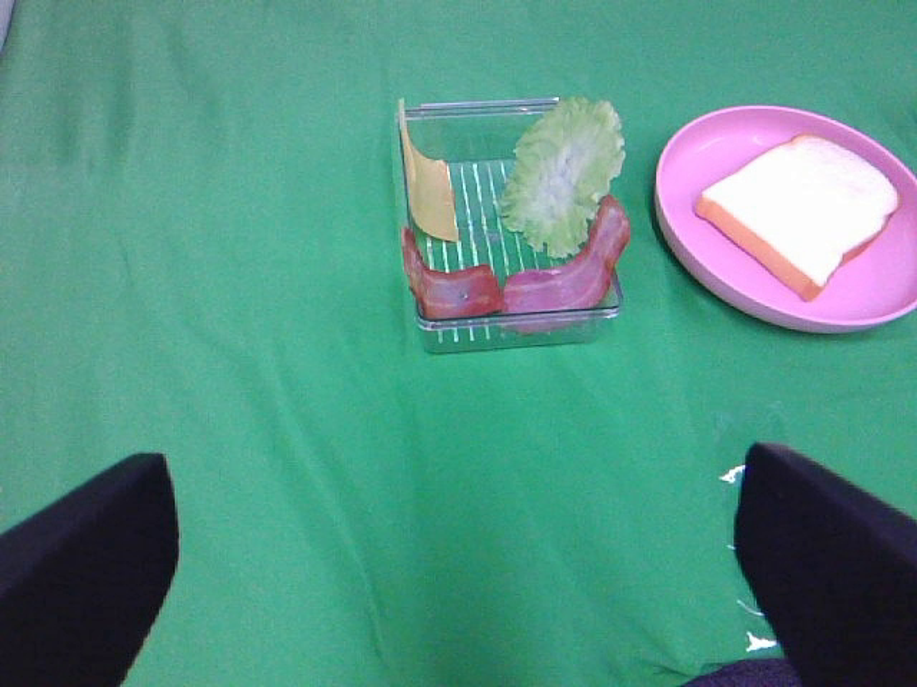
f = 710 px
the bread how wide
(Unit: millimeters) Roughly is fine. 103 millimetres
